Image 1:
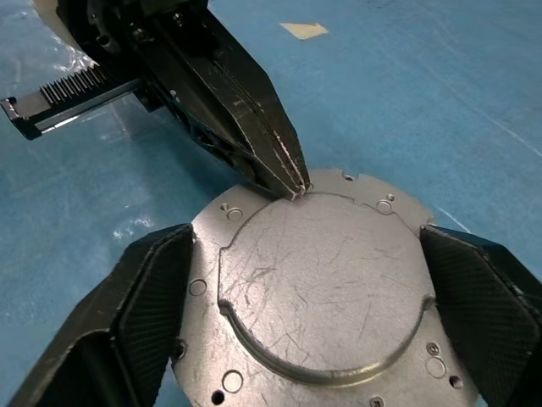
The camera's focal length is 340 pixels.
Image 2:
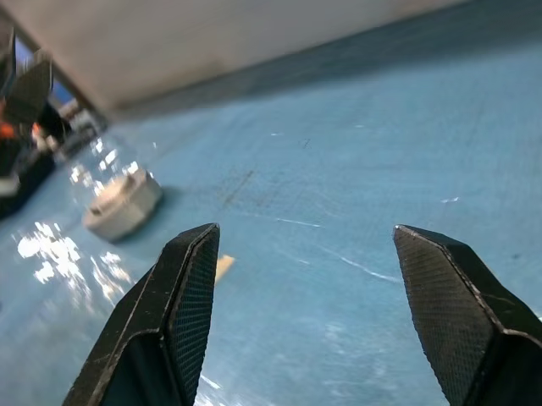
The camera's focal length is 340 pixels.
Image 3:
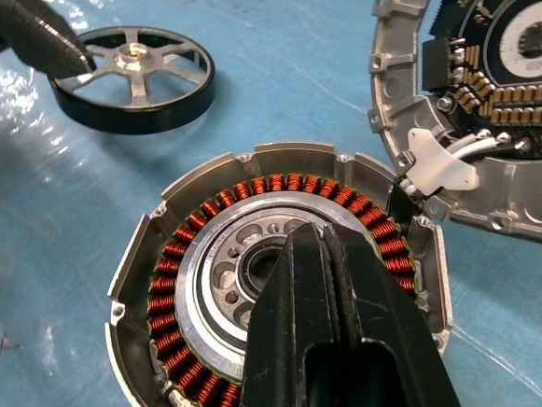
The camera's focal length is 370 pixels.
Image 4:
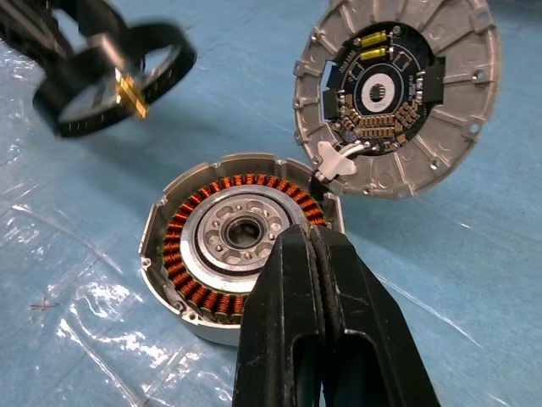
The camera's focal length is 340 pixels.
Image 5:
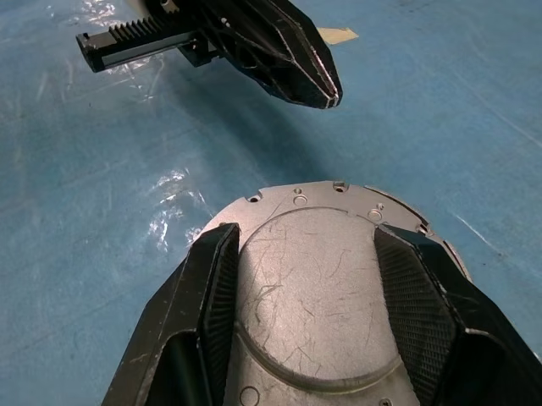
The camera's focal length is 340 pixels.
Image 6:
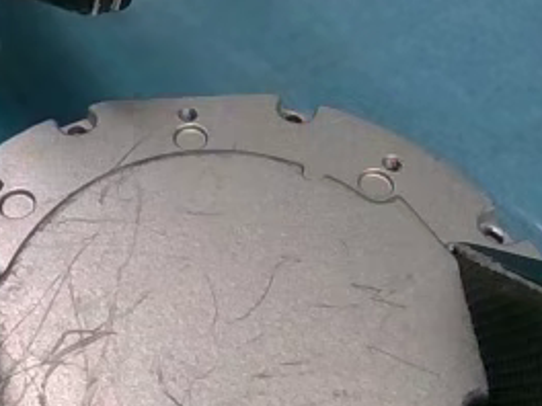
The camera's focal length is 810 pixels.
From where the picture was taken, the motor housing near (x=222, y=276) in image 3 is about 11 cm away.
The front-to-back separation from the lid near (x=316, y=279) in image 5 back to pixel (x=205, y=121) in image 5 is 12 cm.
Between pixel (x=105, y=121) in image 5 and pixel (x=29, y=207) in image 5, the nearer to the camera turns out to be pixel (x=29, y=207) in image 5.
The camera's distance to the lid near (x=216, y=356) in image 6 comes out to 9 cm.
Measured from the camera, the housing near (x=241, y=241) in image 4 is 16 cm away.
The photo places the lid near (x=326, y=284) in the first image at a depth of 8 cm.
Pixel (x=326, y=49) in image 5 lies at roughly 11 cm from the camera.
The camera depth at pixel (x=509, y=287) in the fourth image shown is 17 cm.
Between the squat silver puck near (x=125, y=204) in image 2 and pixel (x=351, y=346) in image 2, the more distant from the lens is the squat silver puck near (x=125, y=204) in image 2.
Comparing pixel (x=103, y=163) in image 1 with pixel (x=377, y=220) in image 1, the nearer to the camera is pixel (x=377, y=220) in image 1.
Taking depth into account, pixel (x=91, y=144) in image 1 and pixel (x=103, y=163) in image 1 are 2 cm apart.
